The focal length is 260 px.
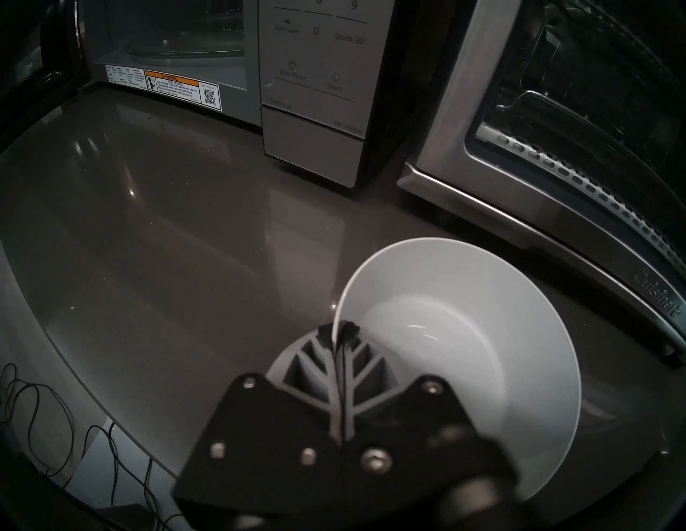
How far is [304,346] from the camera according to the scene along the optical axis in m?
0.099

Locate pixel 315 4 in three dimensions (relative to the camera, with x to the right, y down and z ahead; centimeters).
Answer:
(-1.3, -13.8, 11.9)

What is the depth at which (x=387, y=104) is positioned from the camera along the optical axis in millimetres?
164

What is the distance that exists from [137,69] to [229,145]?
0.192m

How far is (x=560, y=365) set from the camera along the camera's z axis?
0.108m

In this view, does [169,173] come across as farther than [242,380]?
Yes

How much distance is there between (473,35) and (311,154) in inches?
5.00

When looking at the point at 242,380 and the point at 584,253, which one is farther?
the point at 584,253

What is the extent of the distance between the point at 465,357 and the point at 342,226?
0.395 ft

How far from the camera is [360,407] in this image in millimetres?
68

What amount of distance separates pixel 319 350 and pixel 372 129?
0.452ft

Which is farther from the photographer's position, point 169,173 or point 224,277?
point 169,173

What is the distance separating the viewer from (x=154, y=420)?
0.355ft

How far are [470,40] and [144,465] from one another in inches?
43.13

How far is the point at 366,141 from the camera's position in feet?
0.549

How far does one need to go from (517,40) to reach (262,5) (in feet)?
0.465

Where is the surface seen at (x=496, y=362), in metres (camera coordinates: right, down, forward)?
(0.093, 0.061, 0.143)

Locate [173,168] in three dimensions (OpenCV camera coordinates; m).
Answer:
(-0.145, -0.080, 0.213)

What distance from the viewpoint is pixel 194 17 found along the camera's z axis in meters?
0.397

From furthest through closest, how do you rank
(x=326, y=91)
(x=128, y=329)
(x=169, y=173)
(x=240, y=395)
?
(x=169, y=173), (x=326, y=91), (x=128, y=329), (x=240, y=395)

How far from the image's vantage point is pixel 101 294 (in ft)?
0.454

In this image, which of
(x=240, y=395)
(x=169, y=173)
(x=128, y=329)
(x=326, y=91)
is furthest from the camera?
(x=169, y=173)

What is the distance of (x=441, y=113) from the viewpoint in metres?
0.134
